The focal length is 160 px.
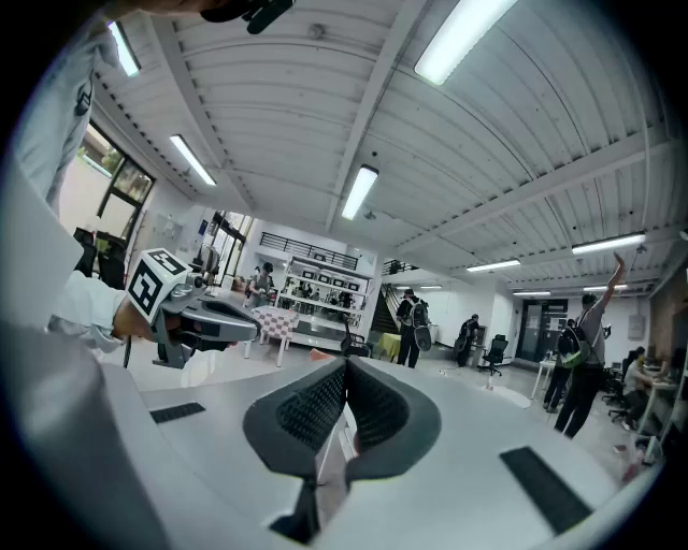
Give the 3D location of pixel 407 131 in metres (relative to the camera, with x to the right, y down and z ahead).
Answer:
(0.613, -1.524, 1.303)

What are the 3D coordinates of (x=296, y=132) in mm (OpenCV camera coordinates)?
(-647, -1788, 1561)

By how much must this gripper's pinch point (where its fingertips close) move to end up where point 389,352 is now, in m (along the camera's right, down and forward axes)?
(0.906, 1.600, 3.262)

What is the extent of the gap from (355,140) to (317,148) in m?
0.680

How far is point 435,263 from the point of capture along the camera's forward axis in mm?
4682

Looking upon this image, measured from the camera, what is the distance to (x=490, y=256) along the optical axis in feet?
10.629

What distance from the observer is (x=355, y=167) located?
2.009 metres

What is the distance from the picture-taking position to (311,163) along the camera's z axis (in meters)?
2.096

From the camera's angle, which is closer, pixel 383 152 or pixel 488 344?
pixel 383 152

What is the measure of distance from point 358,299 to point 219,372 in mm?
3285

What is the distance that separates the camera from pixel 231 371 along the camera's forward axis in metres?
1.729

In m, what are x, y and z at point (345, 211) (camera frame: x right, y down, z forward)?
(-0.053, -1.083, 2.524)

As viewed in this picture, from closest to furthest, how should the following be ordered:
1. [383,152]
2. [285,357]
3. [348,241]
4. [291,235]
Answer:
[383,152]
[285,357]
[348,241]
[291,235]

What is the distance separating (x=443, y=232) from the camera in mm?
2699

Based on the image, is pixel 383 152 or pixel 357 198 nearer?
pixel 383 152

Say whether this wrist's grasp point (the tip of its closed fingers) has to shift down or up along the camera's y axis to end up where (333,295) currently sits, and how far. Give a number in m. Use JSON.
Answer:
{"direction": "down", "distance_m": 0.384}

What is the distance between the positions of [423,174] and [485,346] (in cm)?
518.9

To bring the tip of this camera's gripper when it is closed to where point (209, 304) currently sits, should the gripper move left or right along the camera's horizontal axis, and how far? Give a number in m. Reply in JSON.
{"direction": "left", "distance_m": 0.211}

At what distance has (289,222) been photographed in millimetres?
3974

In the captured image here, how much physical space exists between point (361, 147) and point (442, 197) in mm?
1365

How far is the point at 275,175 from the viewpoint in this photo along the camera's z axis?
2.470 m

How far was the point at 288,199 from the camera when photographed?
10.584 ft

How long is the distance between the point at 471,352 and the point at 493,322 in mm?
1197

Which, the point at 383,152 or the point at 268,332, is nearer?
the point at 383,152

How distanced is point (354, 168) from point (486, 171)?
5.595 feet

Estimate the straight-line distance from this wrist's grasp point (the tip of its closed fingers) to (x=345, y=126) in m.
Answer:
2.149

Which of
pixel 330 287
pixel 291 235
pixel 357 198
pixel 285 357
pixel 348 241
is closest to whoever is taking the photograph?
pixel 357 198
